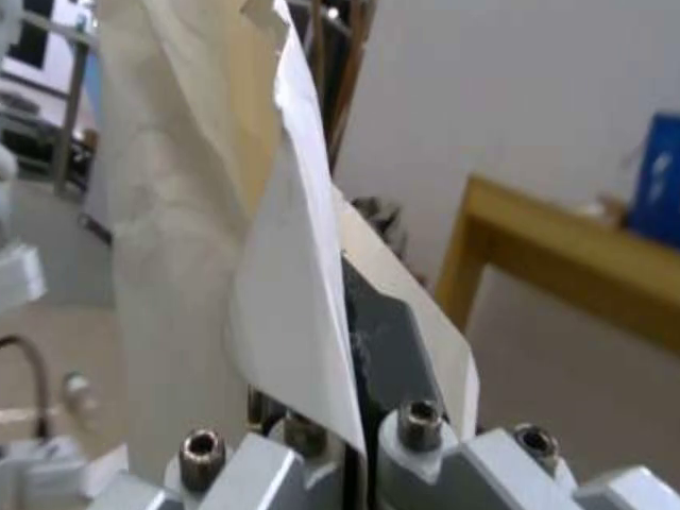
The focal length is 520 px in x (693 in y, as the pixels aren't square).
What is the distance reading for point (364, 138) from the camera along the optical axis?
2.44 m

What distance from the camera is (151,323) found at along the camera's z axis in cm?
13.9

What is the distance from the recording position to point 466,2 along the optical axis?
7.592 feet

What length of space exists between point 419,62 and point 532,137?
0.55 meters

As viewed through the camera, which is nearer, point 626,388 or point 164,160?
point 164,160

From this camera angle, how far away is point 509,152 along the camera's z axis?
86.04 inches

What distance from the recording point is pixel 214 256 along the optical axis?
0.14 meters

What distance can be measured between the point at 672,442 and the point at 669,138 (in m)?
0.80

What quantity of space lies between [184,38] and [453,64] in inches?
91.09

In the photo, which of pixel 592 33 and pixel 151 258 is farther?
pixel 592 33

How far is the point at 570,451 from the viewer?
6.852ft

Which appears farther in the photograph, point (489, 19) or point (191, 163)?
point (489, 19)

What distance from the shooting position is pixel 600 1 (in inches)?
82.51

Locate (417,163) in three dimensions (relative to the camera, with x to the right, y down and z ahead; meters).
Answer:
(0.327, -0.301, 2.335)

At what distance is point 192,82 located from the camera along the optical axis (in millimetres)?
143

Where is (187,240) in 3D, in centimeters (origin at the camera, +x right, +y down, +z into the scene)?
(-4.2, -0.3, 13.9)

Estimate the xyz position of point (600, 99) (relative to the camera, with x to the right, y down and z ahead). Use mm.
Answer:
(968, -435, 2078)

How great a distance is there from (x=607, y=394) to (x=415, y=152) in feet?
3.41

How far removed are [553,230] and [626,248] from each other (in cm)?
20.9

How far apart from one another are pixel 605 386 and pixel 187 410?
86.69 inches

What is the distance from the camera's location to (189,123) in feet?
0.47
